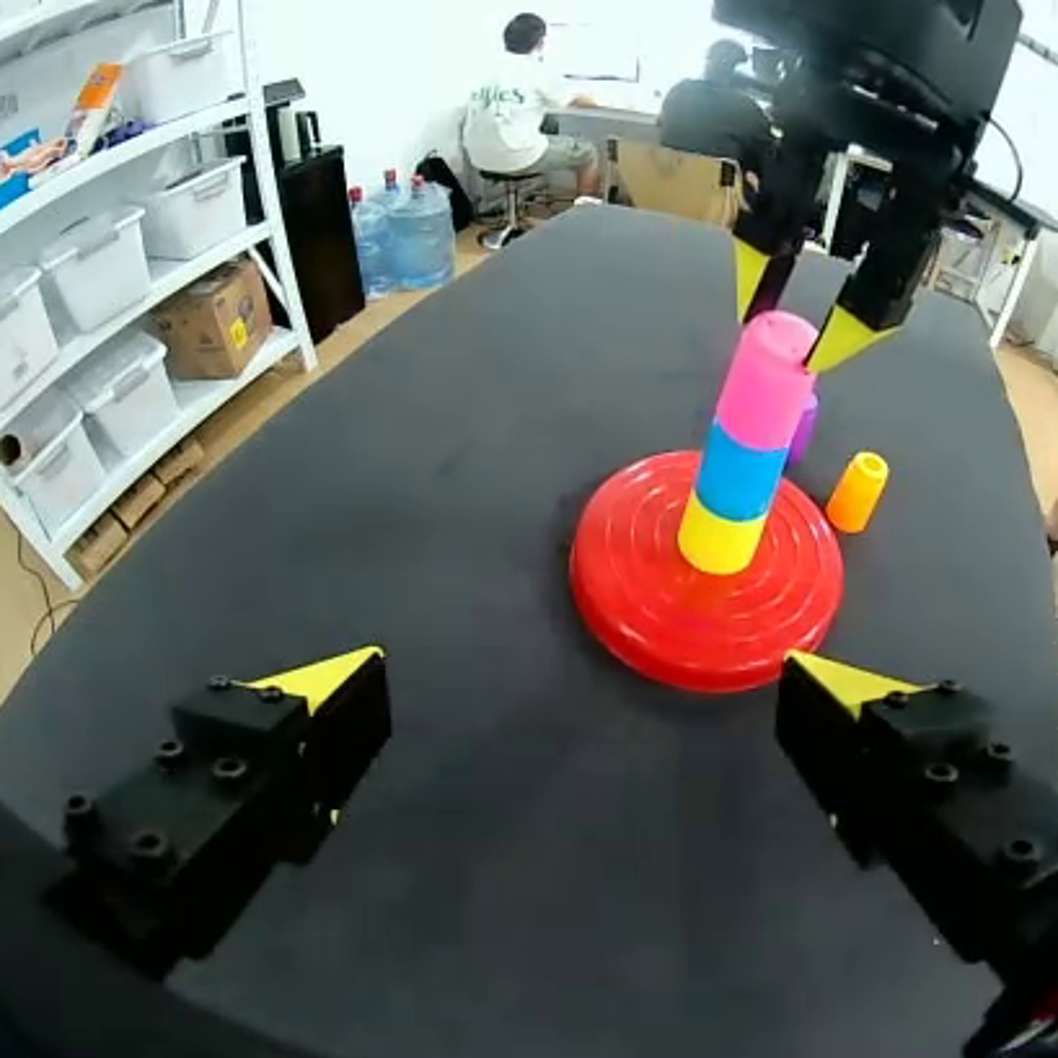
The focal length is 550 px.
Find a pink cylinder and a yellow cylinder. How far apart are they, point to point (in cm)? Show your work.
Pink cylinder: pixel (766, 389), depth ~ 22.0 cm
Yellow cylinder: pixel (715, 544), depth ~ 28.7 cm
Difference across the image ~ 7.6 cm
Depth difference = 28.7 - 22.0 = 6.7 cm
Straight-line distance = sqrt(difference across the image**2 + depth difference**2) = sqrt(7.6**2 + 6.7**2) = 10.1 cm
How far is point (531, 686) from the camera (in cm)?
27.2
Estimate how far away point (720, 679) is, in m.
0.264
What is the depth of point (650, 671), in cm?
27.5
